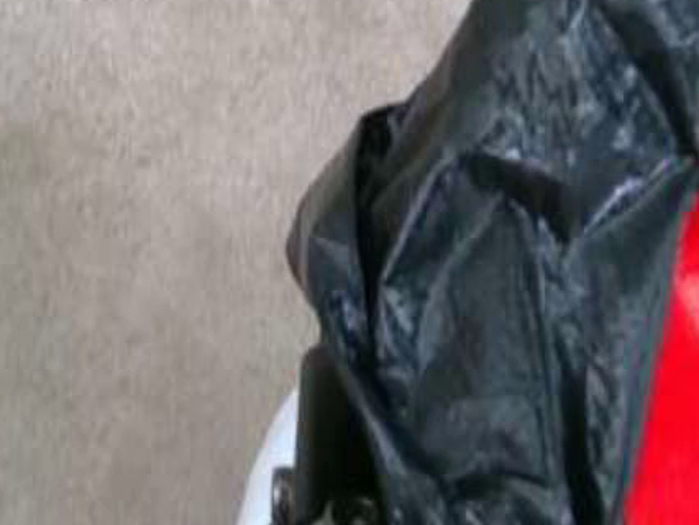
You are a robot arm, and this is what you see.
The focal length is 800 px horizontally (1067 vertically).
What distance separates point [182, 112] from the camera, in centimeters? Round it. 54 centimeters
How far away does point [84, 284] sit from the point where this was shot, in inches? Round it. 19 inches
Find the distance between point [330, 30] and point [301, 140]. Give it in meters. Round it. 0.08 meters
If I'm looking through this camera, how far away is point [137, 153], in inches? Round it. 20 inches
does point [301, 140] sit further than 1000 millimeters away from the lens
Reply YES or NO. NO
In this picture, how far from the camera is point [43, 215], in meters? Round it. 0.48 meters
